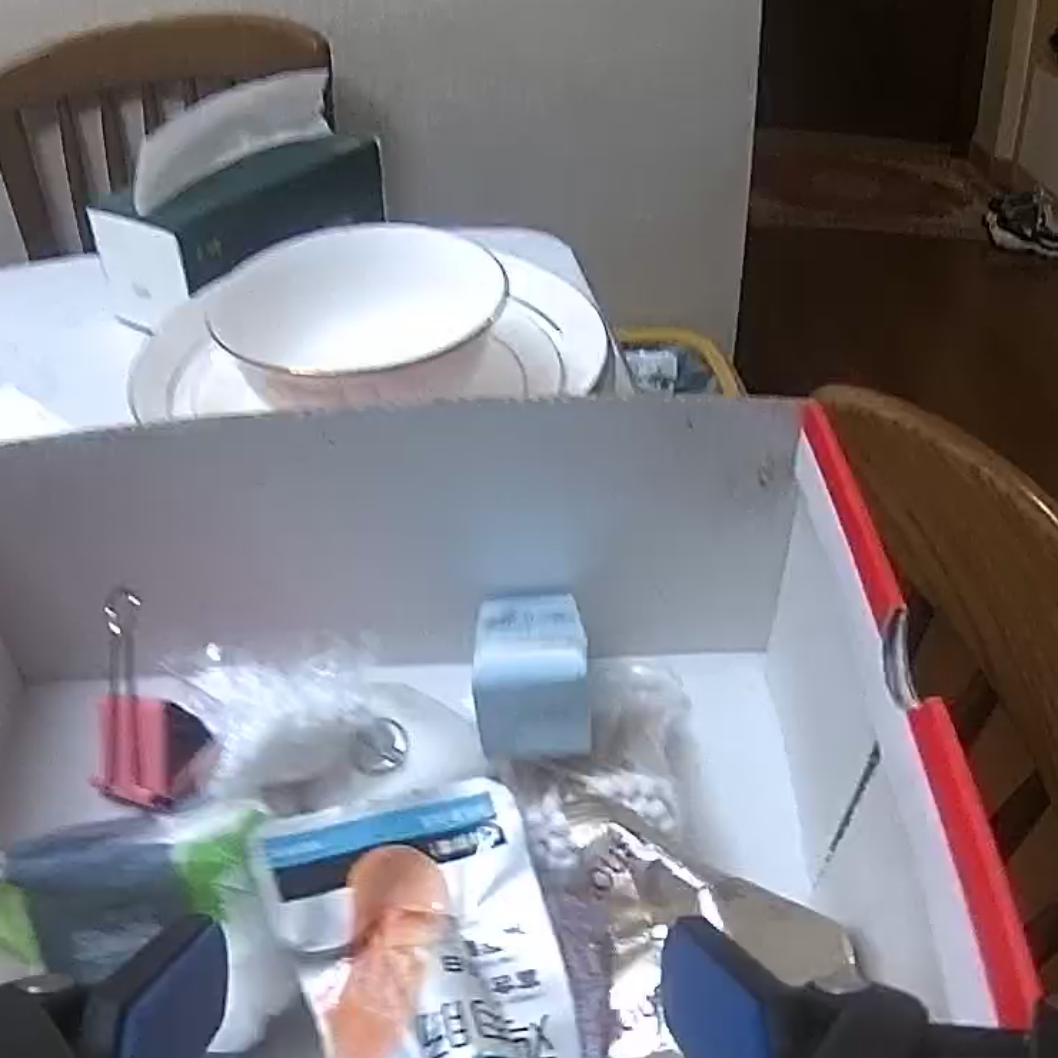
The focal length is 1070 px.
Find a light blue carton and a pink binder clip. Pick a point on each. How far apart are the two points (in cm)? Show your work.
Light blue carton: pixel (534, 676), depth ≈ 27.3 cm
Pink binder clip: pixel (137, 741), depth ≈ 31.4 cm
Gap across the image ≈ 11.8 cm
Depth gap = 31.4 − 27.3 = 4.1 cm
Total distance = √(gap across the image² + depth gap²) = √(11.8² + 4.1²) = 12.5 cm
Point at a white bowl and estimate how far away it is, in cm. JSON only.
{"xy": [359, 312], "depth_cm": 42.2}
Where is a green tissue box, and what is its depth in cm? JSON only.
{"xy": [259, 205], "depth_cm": 51.2}
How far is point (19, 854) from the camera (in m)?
0.263
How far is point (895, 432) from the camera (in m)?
0.433
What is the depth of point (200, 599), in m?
0.353
